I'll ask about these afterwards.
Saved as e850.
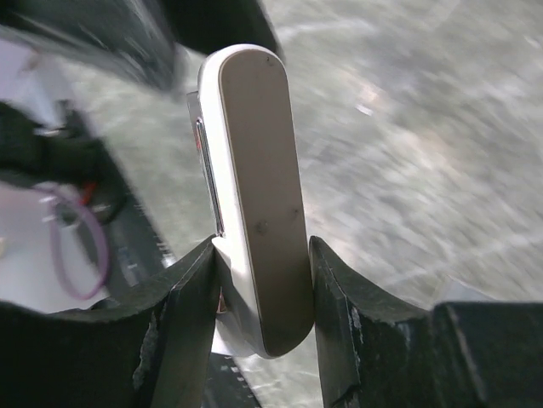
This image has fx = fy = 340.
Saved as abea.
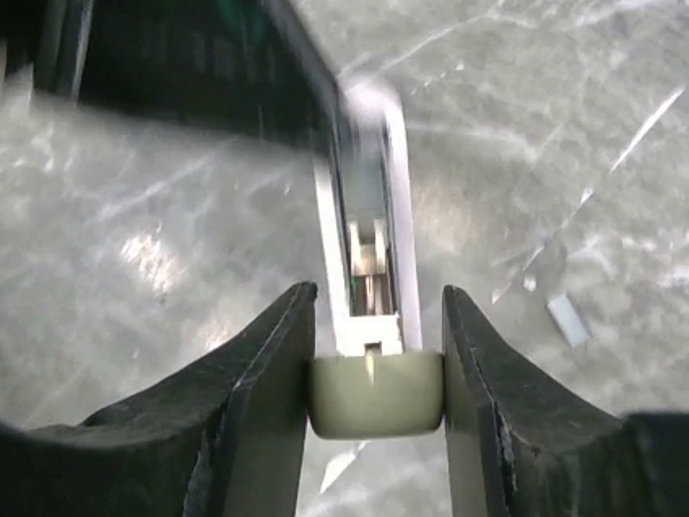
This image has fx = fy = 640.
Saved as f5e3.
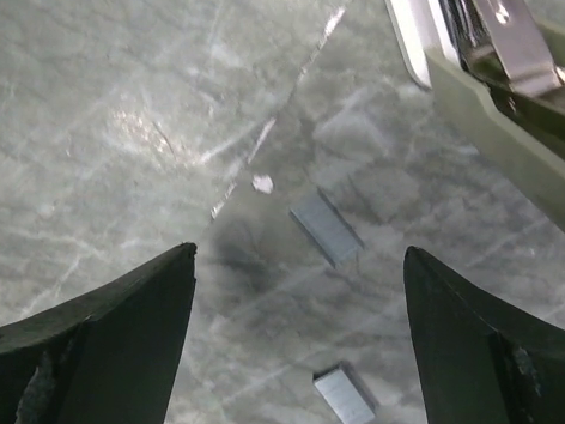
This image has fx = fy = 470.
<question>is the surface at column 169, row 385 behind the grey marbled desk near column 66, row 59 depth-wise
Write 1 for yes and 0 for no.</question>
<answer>0</answer>
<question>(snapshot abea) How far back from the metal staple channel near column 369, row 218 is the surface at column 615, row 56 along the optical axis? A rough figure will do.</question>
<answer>approximately 0.16 metres</answer>
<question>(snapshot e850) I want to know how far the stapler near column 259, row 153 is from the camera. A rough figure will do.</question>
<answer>approximately 0.10 metres</answer>
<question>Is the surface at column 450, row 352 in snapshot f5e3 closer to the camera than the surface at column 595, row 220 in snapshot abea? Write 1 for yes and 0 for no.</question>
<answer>1</answer>
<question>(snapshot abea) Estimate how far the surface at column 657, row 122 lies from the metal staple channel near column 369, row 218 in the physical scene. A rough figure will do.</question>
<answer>approximately 0.23 metres</answer>
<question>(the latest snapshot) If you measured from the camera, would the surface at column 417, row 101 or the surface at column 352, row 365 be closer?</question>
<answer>the surface at column 417, row 101</answer>
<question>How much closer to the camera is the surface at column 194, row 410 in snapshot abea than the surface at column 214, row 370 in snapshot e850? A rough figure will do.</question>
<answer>0.26 metres</answer>
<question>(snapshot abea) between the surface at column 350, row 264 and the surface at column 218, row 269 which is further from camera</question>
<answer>the surface at column 218, row 269</answer>
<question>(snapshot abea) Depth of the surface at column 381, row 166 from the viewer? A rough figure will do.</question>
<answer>approximately 0.19 metres</answer>
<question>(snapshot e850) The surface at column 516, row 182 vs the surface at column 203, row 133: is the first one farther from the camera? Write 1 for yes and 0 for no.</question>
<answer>1</answer>
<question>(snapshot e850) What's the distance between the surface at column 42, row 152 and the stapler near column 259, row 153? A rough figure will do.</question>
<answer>approximately 0.41 metres</answer>
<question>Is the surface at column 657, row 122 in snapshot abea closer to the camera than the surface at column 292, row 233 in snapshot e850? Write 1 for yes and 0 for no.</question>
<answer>0</answer>
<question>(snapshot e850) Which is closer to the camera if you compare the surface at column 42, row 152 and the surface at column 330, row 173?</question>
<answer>the surface at column 330, row 173</answer>
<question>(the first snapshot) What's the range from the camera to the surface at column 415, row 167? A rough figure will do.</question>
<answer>approximately 0.26 metres</answer>
